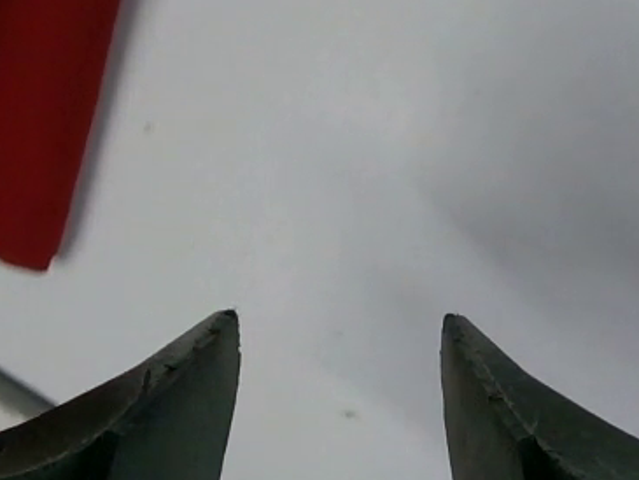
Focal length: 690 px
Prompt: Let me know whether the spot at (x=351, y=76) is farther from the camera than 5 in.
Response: yes

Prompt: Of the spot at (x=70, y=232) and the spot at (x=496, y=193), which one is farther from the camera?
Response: the spot at (x=70, y=232)

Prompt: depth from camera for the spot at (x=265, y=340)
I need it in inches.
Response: 10.5 in

